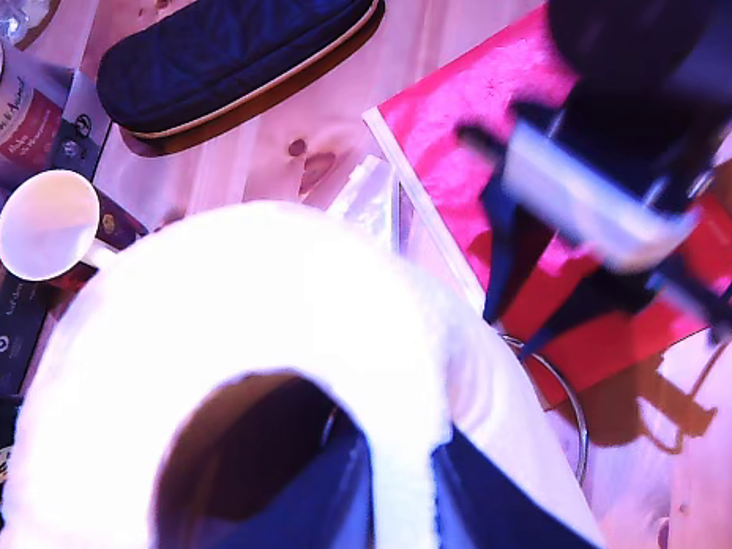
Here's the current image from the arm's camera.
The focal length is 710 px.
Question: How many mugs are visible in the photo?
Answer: There is one mug visible.

Question: Do you think the dark pencil case at column 237, row 43 or the surface at column 335, row 456 is closer to the camera?
Answer: the surface at column 335, row 456

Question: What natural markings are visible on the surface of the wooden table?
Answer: Wood grain and dark knots

Question: Estimate the camera's range to the white cup at column 51, row 223.
Answer: approximately 20.1 inches

Question: Quick one: depth of the surface at column 587, row 43?
Answer: approximately 10.0 inches

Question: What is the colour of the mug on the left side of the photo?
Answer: The mug is white.

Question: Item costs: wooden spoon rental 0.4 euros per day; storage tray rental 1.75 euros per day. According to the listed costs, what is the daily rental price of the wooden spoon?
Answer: 0.4 euros per day

Question: The surface at column 623, row 352 farther than the surface at column 529, row 529 by?
Answer: approximately 14.1 inches

